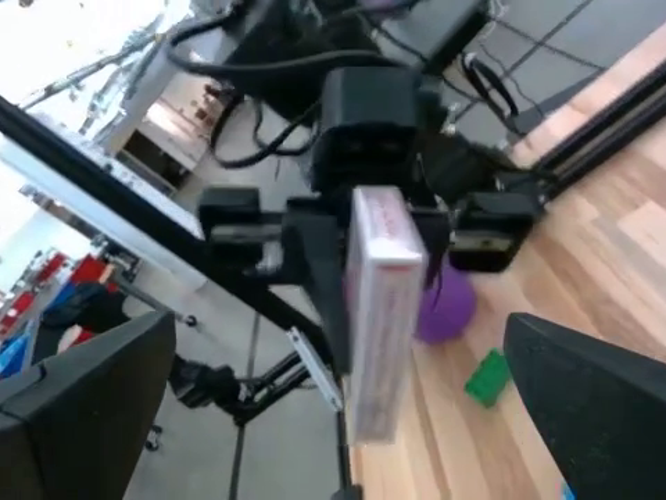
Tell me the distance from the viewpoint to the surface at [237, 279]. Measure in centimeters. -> 70.7 centimeters, roughly.
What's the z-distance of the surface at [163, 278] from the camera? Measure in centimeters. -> The depth is 498.0 centimeters.
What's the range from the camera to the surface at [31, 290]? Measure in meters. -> Its depth is about 4.376 meters.
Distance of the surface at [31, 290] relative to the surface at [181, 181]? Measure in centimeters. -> Looks like 195.1 centimeters.
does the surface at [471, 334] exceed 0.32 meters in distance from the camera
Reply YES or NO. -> YES
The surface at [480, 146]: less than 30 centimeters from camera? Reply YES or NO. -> NO
